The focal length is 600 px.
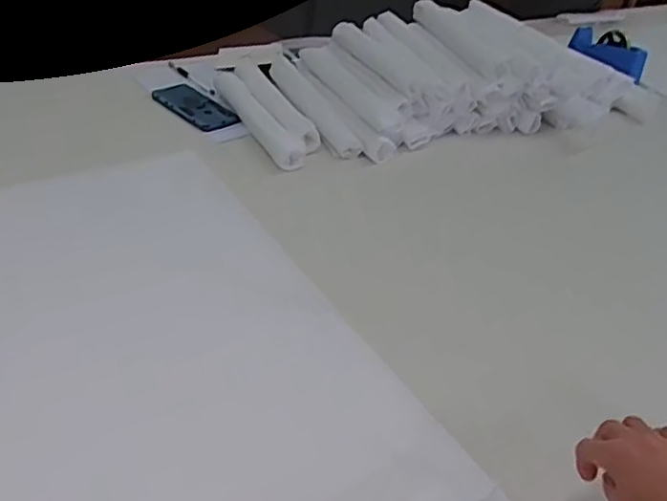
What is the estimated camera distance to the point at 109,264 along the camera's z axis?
768 millimetres

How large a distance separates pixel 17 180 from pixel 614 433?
0.727 meters

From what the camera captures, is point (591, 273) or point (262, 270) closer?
point (262, 270)

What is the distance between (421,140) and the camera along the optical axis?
0.993m

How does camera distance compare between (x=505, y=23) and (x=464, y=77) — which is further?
(x=505, y=23)

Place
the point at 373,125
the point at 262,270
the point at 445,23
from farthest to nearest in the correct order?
the point at 445,23 > the point at 373,125 > the point at 262,270

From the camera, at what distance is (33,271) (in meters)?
0.738

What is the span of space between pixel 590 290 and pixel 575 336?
138 millimetres

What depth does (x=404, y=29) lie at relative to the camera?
1.074m

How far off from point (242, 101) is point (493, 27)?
46.8 centimetres

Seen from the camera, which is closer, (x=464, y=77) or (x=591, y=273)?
(x=464, y=77)

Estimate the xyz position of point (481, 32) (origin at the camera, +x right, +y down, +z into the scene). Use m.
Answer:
(0.256, -0.377, 1.043)

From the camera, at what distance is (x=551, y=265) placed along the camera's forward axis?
135.3cm

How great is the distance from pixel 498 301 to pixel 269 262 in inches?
32.41

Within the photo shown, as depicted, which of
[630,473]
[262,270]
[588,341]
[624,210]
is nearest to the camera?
[630,473]

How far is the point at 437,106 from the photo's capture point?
1006mm

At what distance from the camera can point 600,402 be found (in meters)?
1.380

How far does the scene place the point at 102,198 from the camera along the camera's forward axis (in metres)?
0.789

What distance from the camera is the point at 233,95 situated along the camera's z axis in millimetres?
1032

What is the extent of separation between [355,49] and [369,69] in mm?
69

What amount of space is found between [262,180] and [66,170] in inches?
10.59

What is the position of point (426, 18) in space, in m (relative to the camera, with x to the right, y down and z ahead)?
(0.172, -0.429, 1.112)

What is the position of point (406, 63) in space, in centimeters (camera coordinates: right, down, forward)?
(12.3, -31.3, 100.9)
